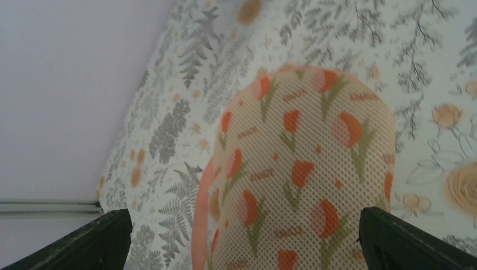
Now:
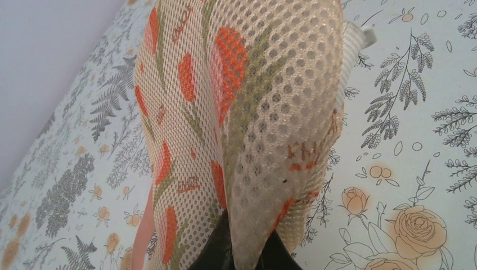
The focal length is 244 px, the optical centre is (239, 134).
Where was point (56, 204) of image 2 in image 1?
[163, 140]
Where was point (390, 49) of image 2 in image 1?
out of view
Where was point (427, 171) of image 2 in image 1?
out of view
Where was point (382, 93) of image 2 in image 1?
out of view
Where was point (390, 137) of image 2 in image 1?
out of view
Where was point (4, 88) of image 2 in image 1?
[111, 49]
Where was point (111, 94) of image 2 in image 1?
[195, 46]
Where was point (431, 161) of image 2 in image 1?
out of view
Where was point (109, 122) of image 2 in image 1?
[198, 70]
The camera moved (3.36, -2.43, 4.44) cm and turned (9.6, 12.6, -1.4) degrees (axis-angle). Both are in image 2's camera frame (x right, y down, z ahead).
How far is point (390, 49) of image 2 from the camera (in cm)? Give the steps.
Match in image 1: out of view, so can't triangulate
Estimated depth ≈ 20.4 cm
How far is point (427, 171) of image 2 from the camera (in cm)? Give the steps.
Match in image 1: out of view, so can't triangulate
Estimated depth ≈ 16.1 cm
